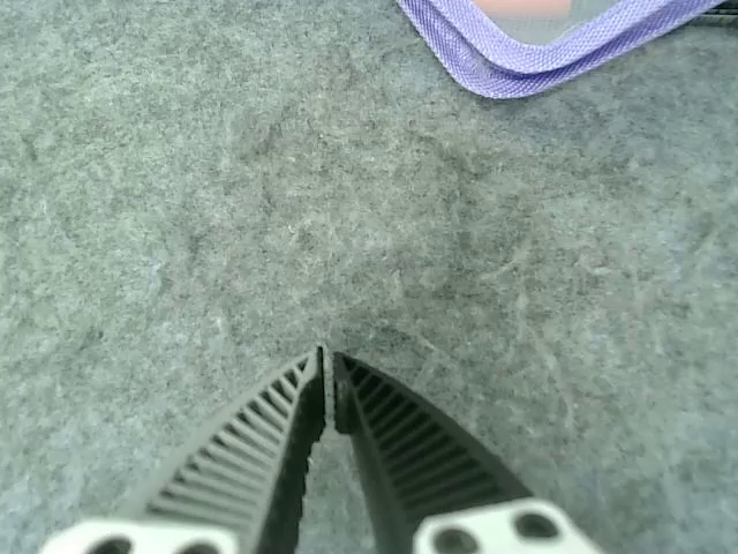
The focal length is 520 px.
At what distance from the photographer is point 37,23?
213mm

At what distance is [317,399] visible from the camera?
12.4cm

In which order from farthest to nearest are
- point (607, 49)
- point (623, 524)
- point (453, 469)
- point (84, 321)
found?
point (607, 49) → point (84, 321) → point (623, 524) → point (453, 469)

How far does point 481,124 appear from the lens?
0.196m

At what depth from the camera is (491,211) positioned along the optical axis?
18.3 centimetres

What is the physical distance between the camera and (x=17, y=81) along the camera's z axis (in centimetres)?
20.2

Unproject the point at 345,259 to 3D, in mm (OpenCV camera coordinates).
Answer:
(-7, -6, 177)

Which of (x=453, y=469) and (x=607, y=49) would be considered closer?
(x=453, y=469)

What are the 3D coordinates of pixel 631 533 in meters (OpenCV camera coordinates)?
(0.075, 0.073, 0.148)

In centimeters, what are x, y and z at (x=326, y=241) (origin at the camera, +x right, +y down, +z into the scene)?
(-1.4, -1.2, 17.9)

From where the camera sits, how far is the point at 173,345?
0.546 feet

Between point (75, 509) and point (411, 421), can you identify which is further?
point (75, 509)

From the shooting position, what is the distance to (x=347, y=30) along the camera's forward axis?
0.212m

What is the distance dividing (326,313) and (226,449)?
79 millimetres

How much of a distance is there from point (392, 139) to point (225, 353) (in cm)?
9.7

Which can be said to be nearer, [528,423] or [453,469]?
[453,469]

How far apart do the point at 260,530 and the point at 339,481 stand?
83 millimetres

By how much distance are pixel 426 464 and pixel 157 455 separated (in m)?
0.099

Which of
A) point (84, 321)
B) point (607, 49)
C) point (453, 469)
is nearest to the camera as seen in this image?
point (453, 469)

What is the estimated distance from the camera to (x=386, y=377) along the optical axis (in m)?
0.121

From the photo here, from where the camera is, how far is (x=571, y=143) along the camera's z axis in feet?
0.633

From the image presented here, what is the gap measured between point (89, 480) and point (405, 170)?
0.463ft

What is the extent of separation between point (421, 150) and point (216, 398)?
111 millimetres
